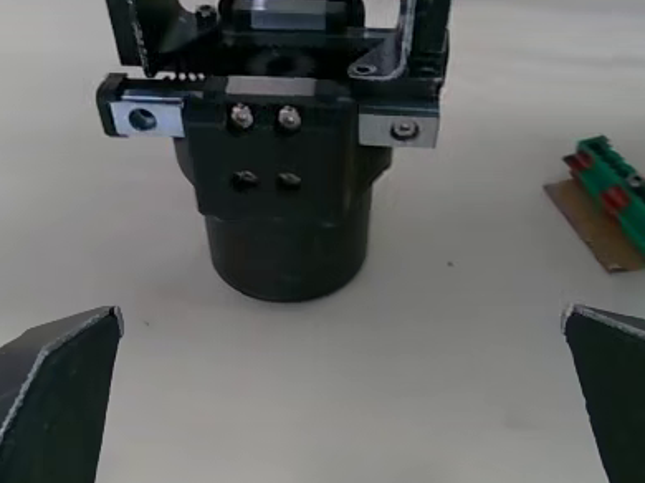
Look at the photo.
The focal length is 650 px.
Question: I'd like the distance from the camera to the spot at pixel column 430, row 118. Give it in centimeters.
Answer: It's 14.1 centimeters away.

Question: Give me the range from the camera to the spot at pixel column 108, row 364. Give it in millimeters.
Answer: I'd say 96 millimeters.

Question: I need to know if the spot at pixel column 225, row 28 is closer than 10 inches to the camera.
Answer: Yes.

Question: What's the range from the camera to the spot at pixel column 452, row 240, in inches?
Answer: The camera is 7.9 inches from the spot at pixel column 452, row 240.

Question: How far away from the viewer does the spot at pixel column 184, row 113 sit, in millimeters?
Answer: It's about 134 millimeters away.

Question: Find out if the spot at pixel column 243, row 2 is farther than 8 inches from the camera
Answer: No.

